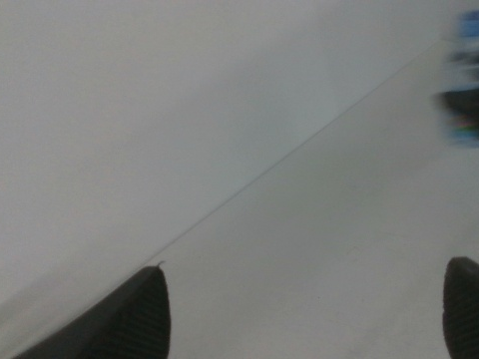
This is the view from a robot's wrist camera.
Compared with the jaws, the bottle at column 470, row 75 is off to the right.
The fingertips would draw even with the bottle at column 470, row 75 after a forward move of 38cm.
